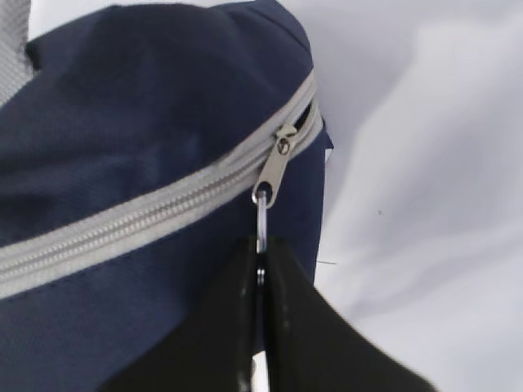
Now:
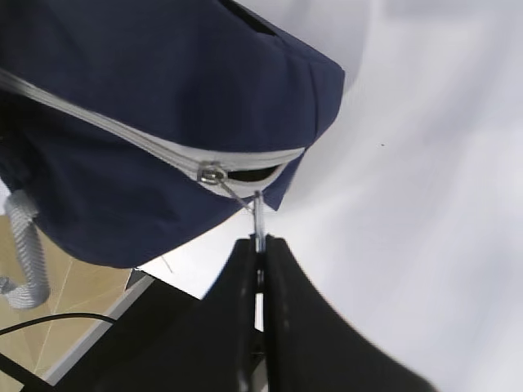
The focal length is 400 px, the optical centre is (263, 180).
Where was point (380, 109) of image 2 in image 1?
[392, 176]
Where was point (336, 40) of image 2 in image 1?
[346, 95]
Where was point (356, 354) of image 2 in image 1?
on the gripper
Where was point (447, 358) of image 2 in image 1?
out of view
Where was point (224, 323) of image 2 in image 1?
on the gripper
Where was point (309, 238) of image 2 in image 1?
hidden
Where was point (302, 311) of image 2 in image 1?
on the gripper
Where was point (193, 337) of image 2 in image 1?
on the gripper
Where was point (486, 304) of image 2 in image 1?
out of view
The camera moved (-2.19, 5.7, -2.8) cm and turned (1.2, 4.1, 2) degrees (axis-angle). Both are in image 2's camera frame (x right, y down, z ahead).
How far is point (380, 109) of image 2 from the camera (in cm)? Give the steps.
Match in image 1: (392, 176)
Lens distortion: small
With the camera's turn undone = (392, 176) rotated by (-1.2, -4.1, -2) degrees = (361, 180)
Disparity in y = 180 - 109 = 71 px
Pixels from centre = 180 - 180 = 0 px
Depth = (focal length × move down - pixels from centre × move ahead) / disparity = (400 × 5.7 - 0 × (-2.8)) / 71 = (2280 - 0) / 71 = 2280 / 71 = 32.1 cm
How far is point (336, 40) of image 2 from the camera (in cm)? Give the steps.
Match in image 1: (346, 95)
Lens distortion: small
With the camera's turn undone = (346, 95) rotated by (-1.2, -4.1, -2) degrees = (313, 102)
Disparity in y = 102 - 40 = 62 px
Pixels from centre = 102 - 180 = -78 px
Depth = (focal length × move down - pixels from centre × move ahead) / disparity = (400 × 5.7 - (-78) × (-2.8)) / 62 = (2280 - 218.4) / 62 = 2061.6 / 62 = 33.3 cm
